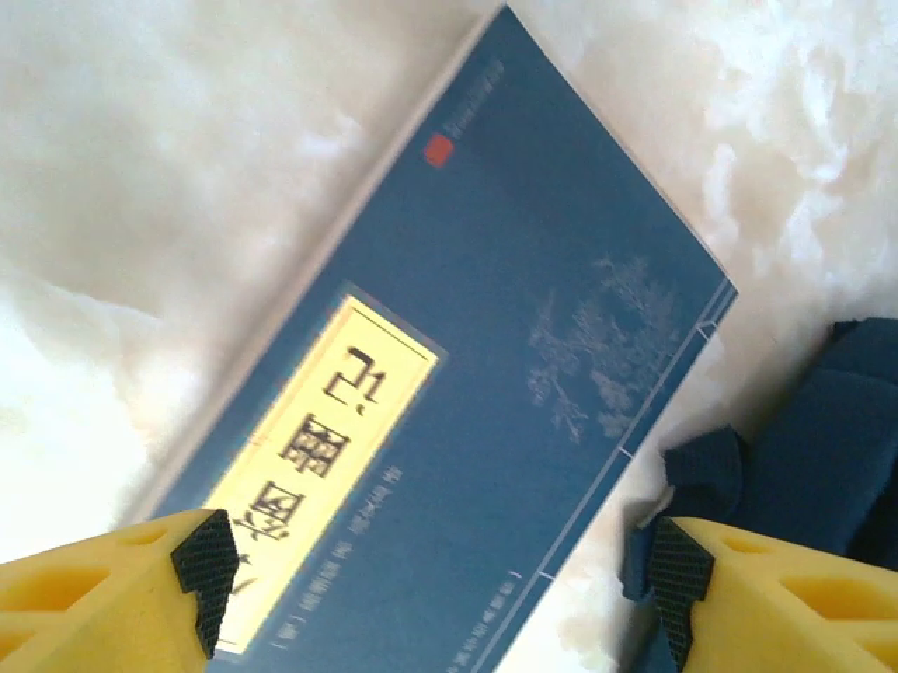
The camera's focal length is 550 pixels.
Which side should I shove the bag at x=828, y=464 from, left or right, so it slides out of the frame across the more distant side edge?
Right.

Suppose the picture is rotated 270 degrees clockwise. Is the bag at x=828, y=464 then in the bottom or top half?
Top.

